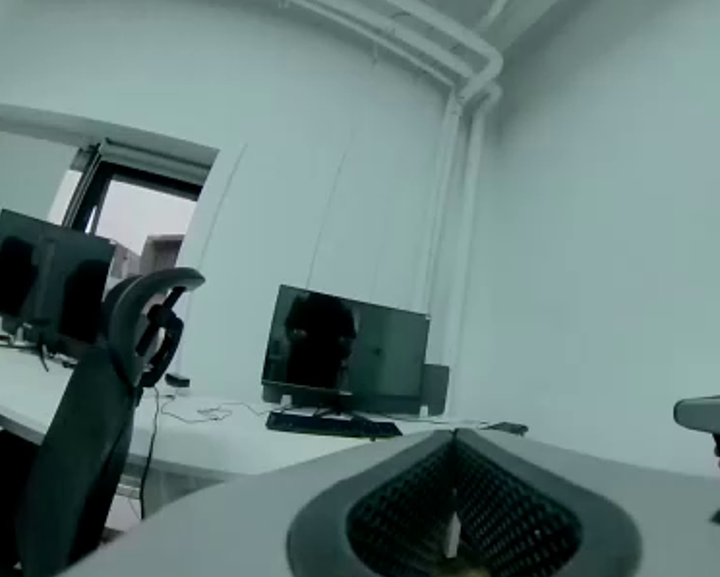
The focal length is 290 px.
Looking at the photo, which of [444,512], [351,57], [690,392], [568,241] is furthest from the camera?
[351,57]

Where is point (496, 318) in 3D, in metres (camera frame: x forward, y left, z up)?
(1.424, -0.716, -0.162)

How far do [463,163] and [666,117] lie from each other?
1169mm

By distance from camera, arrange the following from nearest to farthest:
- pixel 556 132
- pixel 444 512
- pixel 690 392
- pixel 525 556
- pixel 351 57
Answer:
pixel 525 556 → pixel 444 512 → pixel 690 392 → pixel 556 132 → pixel 351 57

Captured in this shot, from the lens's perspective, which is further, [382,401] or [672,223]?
[382,401]

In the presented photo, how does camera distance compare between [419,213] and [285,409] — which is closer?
[285,409]

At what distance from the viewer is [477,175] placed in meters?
1.608

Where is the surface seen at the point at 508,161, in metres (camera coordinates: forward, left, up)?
(1.642, -0.916, 0.853)

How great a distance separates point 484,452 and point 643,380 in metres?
1.035

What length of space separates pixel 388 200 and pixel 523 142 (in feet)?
3.176

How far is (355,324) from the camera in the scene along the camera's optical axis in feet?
3.771

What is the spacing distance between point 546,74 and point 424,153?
3.464 feet

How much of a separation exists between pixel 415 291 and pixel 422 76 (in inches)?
57.22

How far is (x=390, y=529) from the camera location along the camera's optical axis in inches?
2.77

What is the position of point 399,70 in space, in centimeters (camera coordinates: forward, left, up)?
(164.2, -16.9, 139.9)

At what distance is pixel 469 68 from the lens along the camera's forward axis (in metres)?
1.459

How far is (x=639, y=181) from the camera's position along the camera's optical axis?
75.1 cm

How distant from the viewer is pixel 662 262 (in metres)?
0.628

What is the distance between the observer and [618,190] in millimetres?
846

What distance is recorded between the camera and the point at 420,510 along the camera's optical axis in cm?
8.1

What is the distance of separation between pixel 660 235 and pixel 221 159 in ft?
5.948

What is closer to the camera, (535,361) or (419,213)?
(535,361)

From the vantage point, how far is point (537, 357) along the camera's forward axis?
3.612ft
